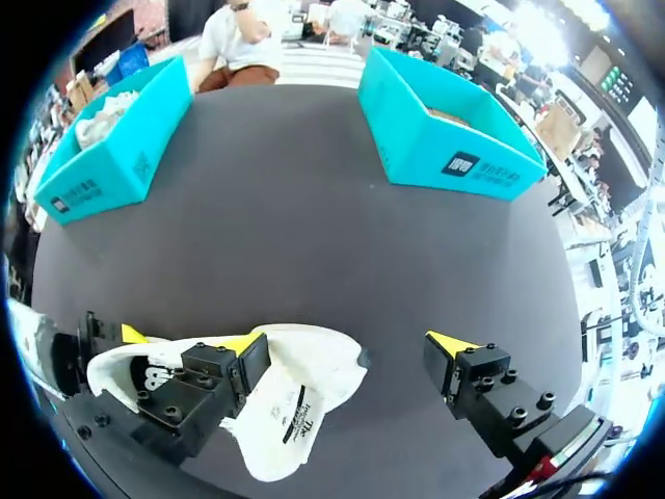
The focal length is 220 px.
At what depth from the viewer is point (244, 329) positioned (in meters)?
0.220

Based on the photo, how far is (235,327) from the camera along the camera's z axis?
218 mm

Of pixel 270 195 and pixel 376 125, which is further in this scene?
pixel 376 125

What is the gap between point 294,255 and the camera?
0.861ft

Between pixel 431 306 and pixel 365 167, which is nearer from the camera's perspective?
pixel 431 306

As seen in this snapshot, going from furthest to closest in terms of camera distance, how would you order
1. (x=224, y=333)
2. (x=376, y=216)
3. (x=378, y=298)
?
(x=376, y=216) → (x=378, y=298) → (x=224, y=333)

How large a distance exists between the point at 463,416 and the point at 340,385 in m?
0.136

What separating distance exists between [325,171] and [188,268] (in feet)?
0.790

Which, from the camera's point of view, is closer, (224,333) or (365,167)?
(224,333)

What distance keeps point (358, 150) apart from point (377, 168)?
4.9 centimetres

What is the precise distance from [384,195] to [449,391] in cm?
29.1

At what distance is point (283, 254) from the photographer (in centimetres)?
26.0

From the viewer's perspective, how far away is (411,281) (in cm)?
28.5

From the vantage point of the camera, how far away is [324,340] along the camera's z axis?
187mm

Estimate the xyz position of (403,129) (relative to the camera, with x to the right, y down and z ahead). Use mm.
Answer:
(80, -178, 265)

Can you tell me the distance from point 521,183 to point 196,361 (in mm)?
556

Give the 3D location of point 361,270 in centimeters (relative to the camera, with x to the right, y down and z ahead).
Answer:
(1.8, 1.9, 27.5)

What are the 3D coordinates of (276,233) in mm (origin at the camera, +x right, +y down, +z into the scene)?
(-89, -28, 266)

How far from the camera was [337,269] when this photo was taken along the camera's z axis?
0.268 m

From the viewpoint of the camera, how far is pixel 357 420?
0.683 feet

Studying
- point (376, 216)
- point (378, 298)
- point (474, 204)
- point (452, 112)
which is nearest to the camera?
point (378, 298)

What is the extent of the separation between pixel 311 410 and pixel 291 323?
0.101 metres

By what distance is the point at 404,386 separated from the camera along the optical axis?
234 millimetres
